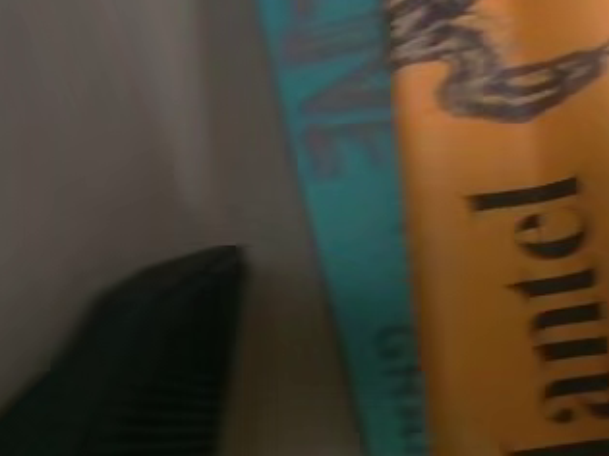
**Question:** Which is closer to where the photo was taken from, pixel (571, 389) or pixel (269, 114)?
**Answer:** Pixel (571, 389).

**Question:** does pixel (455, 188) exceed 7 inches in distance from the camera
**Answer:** No.

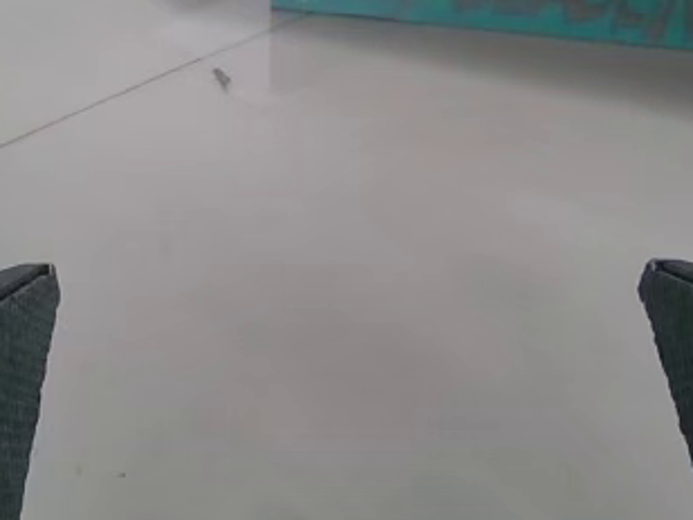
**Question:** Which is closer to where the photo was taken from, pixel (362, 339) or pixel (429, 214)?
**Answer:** Pixel (362, 339).

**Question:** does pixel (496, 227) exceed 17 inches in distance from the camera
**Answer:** No.

